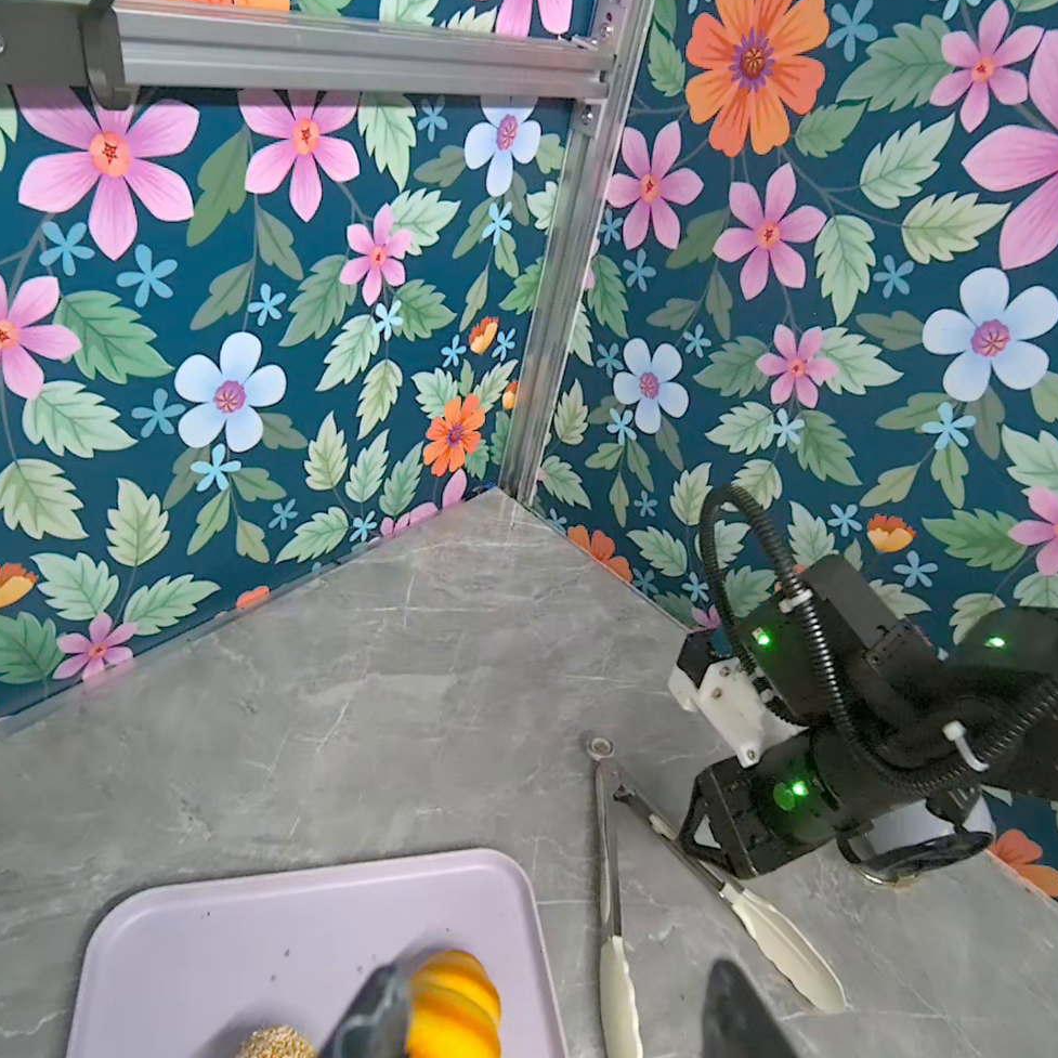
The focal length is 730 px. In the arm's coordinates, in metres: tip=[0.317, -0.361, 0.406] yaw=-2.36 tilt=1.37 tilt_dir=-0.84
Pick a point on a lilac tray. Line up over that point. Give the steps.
Lilac tray: at (222, 957)
Where the gripper would land: below the image
Gap right in the image ≈ -0.117 m
Gap up in the image ≈ 0.173 m
Image right, in the arm's axes = (cos(yaw), sin(yaw)) = (cos(-2.36), sin(-2.36)) = (-0.710, -0.704)
Image up, in the arm's axes = (-sin(yaw), cos(yaw)) = (0.704, -0.710)
Move = gap right · image right + gap up · image up = -0.117 · (-0.710, -0.704) + 0.173 · (0.704, -0.710) = (0.205, -0.040) m
Goal = tip + move = (0.317, -0.361) + (0.205, -0.040) = (0.522, -0.401) m
Distance to move = √(0.205² + (-0.040)²) = 0.209 m
Lined up to begin with (within 0.02 m)? 0.209 ≥ 0.02, so no
